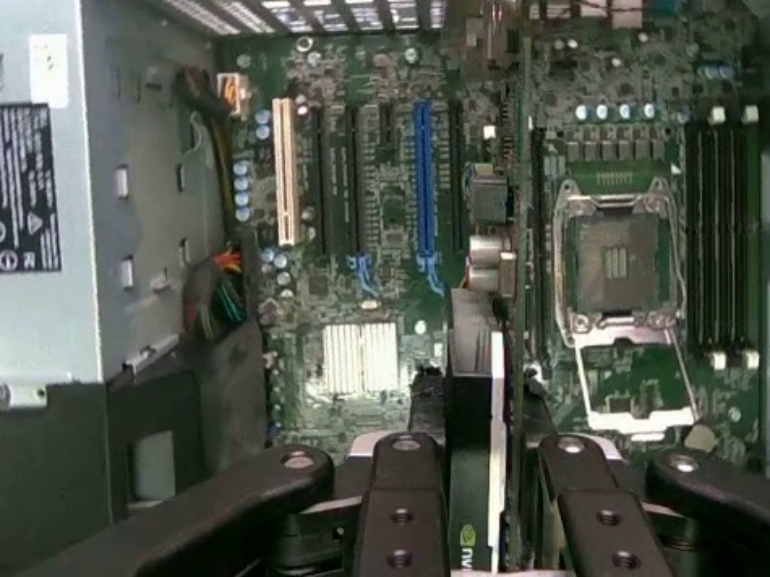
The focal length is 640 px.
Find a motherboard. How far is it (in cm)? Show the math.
Location: (574, 182)
Edges: (260, 247), (757, 221)
Span in pixels = √((757 - 260)² + (247 - 221)²) = 498 px
Physical span ≈ 30.5 cm
Depth = focal length · physical span / span in pixels = 640 · 30.5 / 498 = 39.2 cm
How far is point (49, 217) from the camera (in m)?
0.240
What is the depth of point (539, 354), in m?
0.393
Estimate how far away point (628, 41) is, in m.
0.386
